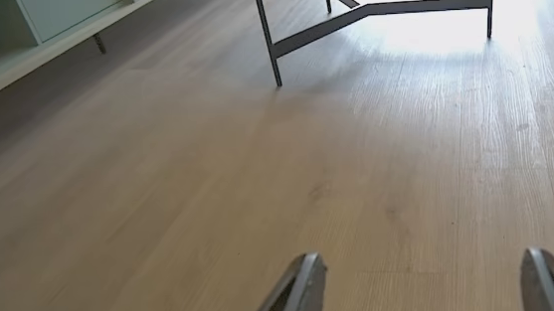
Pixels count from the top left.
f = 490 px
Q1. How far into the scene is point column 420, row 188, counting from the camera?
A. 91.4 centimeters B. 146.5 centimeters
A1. A. 91.4 centimeters

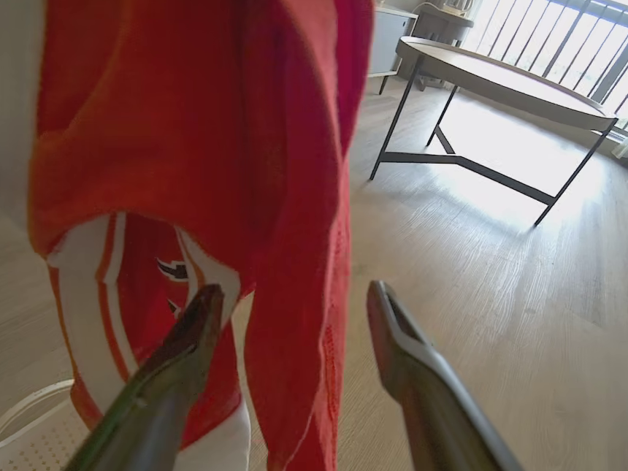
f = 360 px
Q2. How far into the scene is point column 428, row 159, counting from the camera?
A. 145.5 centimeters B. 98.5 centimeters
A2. A. 145.5 centimeters

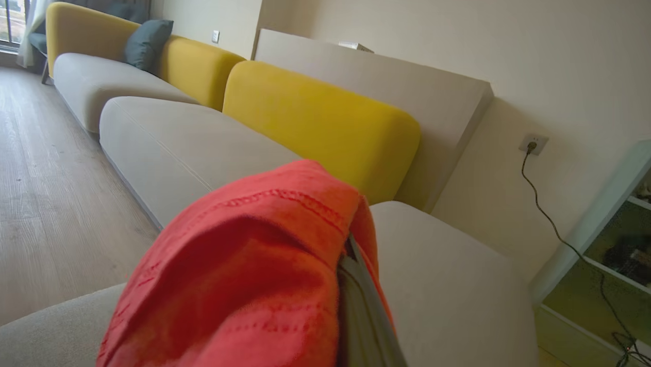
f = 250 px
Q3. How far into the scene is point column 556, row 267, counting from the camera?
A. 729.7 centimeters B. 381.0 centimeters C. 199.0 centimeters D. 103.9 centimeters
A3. D. 103.9 centimeters

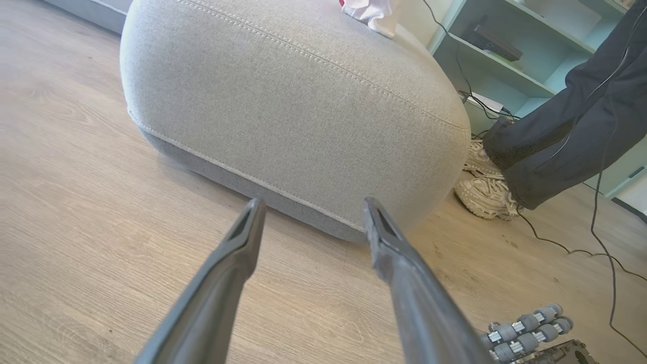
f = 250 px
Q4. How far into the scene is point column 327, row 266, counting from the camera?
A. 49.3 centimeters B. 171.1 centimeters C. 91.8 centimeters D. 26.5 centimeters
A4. A. 49.3 centimeters

